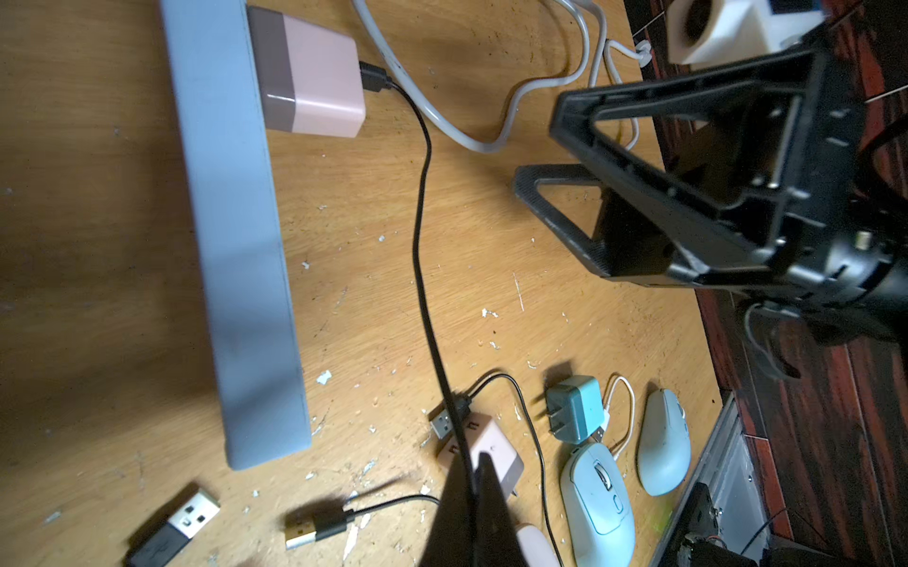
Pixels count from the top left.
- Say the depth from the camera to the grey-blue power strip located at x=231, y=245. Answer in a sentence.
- In camera coordinates, the grey-blue power strip located at x=231, y=245 has a depth of 113 millimetres.
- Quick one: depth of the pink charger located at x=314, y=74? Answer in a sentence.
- Relative to the camera, the pink charger located at x=314, y=74 sits at a depth of 141 millimetres.
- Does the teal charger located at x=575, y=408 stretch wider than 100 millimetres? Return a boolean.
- false
